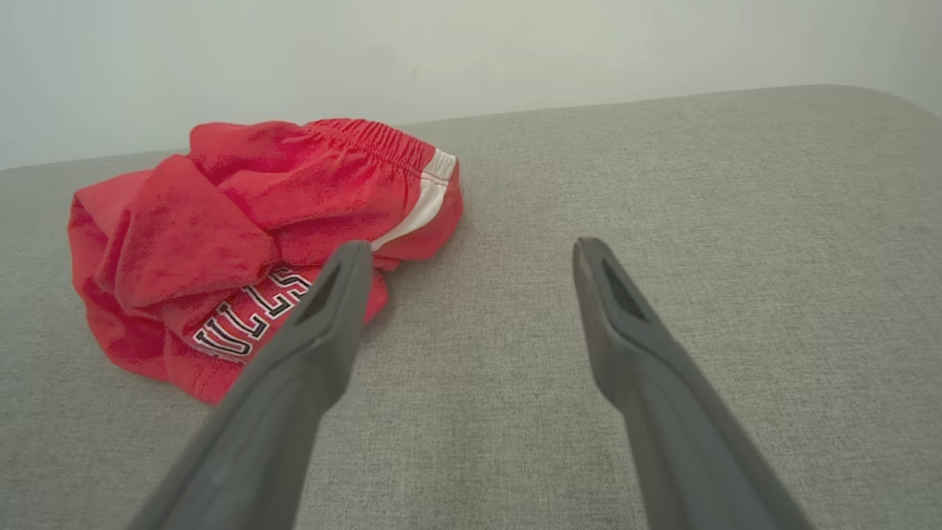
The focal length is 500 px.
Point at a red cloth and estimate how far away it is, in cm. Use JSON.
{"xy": [206, 234], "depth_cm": 19.5}
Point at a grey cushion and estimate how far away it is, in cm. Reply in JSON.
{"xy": [898, 298], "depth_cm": 23.2}
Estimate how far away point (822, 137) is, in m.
0.361
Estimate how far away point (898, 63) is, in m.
0.566
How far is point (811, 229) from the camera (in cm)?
27.5
